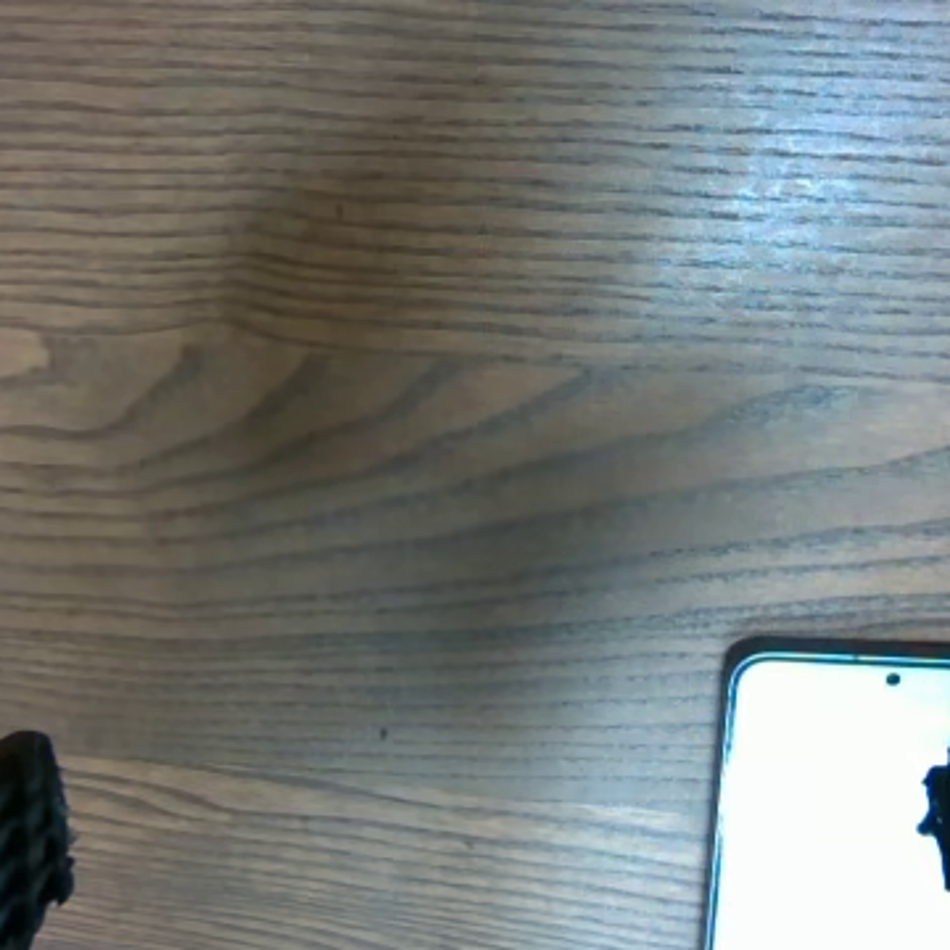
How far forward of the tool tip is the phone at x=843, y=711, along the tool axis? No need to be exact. Around 9 cm
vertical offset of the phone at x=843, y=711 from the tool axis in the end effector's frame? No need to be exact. 7 cm down
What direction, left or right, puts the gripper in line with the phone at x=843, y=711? Right
